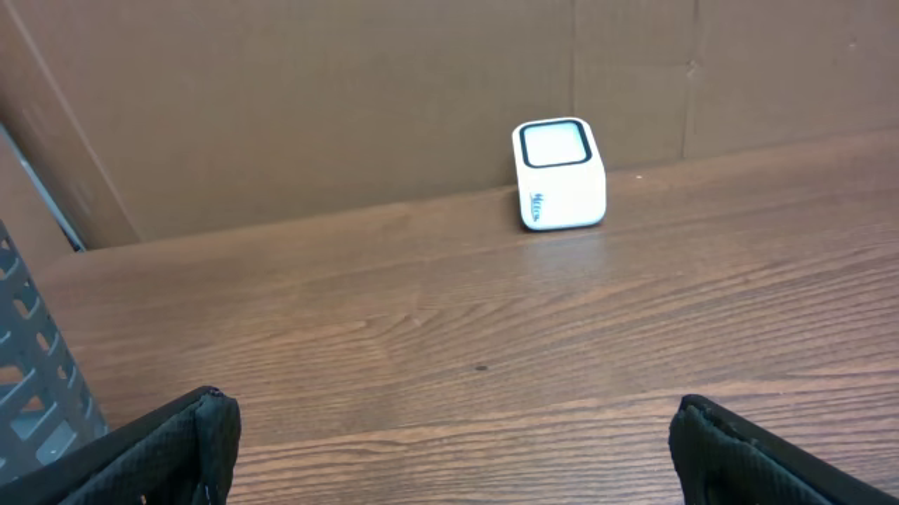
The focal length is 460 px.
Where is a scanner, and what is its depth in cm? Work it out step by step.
Location: (558, 171)
Endpoints: (517, 178), (604, 169)
Apparent span = √((604 − 517)² + (178 − 169)²) = 87 px
Real span ≈ 9.0 cm
Distance = focal length × real span ÷ apparent span = 460 × 9.0 ÷ 87 = 47.6 cm
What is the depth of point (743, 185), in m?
0.525
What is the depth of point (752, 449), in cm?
7.1
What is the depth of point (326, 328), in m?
0.408
